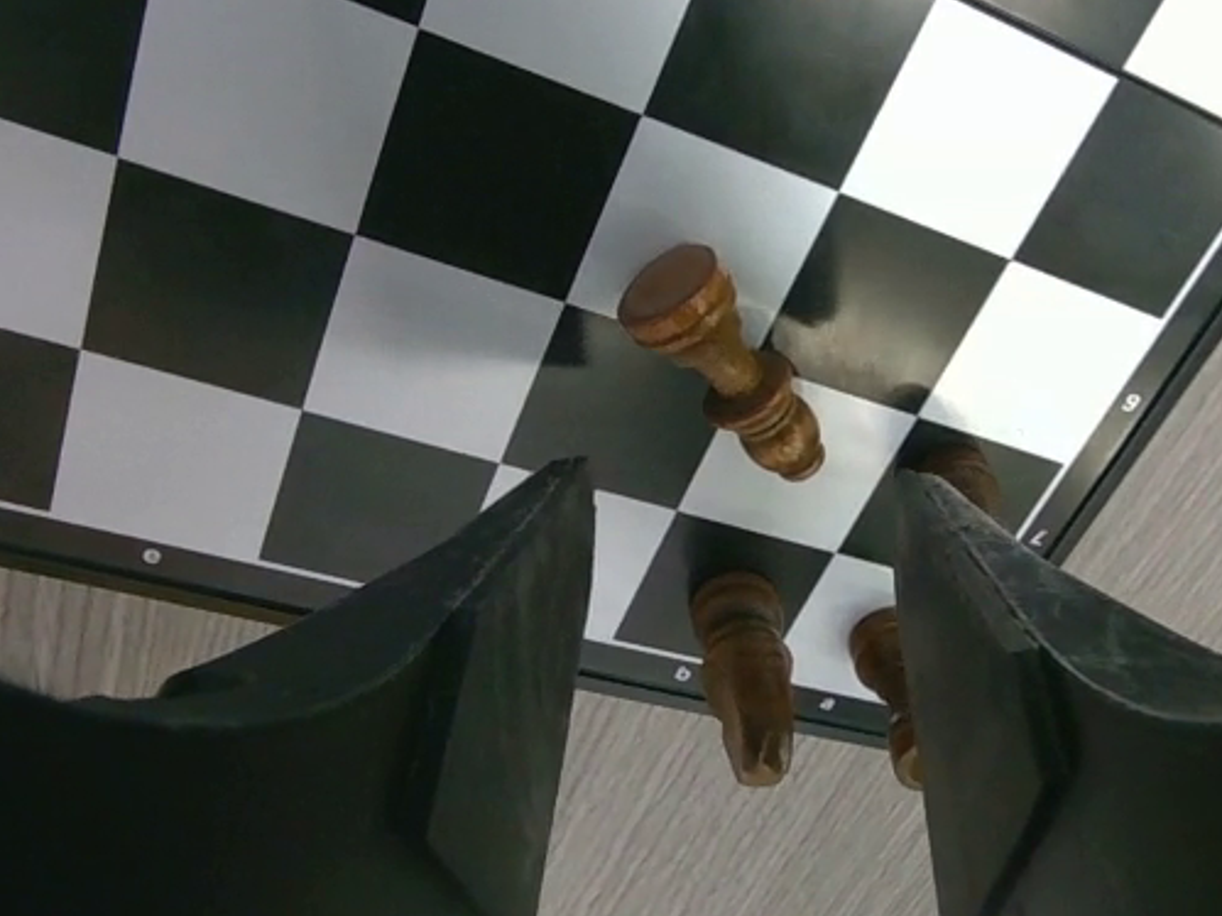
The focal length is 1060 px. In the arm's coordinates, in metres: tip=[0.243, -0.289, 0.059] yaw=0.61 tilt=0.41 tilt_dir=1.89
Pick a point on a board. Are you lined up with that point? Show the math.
Board: at (285, 57)
Where the gripper would land: (722, 427)
Gap right in the picture ≈ -0.056 m
Gap up in the picture ≈ 0.055 m
Picture right, in the arm's axes = (cos(yaw), sin(yaw)) = (cos(0.61), sin(0.61)) = (0.820, 0.573)
Picture up, in the arm's axes = (-sin(yaw), cos(yaw)) = (-0.573, 0.820)
Move = gap right × picture right + gap up × picture up = -0.056 × (0.820, 0.573) + 0.055 × (-0.573, 0.820) = (-0.077, 0.013) m
Target = tip + move = (0.243, -0.289) + (-0.077, 0.013) = (0.166, -0.276) m
Distance to move = √((-0.077)² + 0.013²) = 0.078 m
Lined up (within 0.02 m)? 0.078 ≥ 0.02, so no
